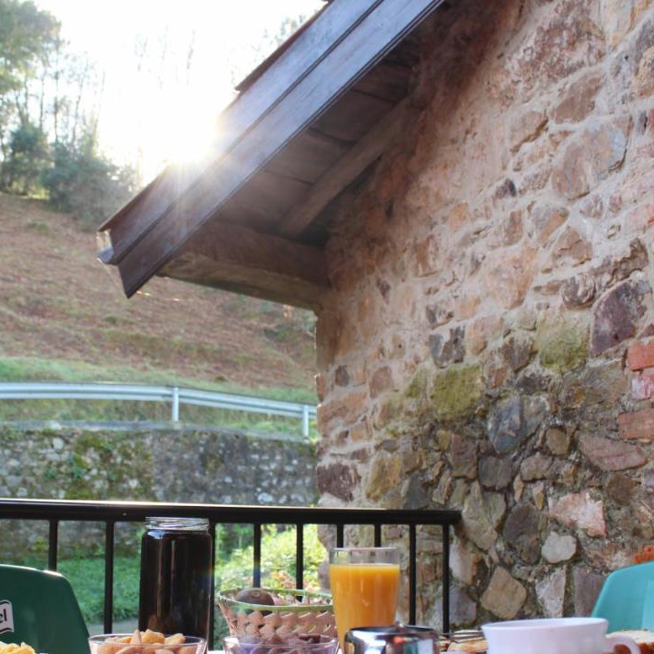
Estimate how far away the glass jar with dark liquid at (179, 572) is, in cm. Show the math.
Endpoints: (177, 518), (173, 634)
Actual size ≈ 17.4 cm
Size in the image = √((177 - 173)² + (634 - 518)²) = 116 px
Focal length ≈ 890 px
Distance from the camera = focal length × actual size / size in the image = 890 × 17.4 / 116 = 133.5 cm
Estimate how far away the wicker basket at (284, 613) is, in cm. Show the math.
Endpoints: (221, 613), (334, 613)
Actual size ≈ 15.5 cm
Size in the image = 334 - 221 = 113 px
Distance from the camera = focal length × actual size / size in the image = 890 × 15.5 / 113 = 122.1 cm
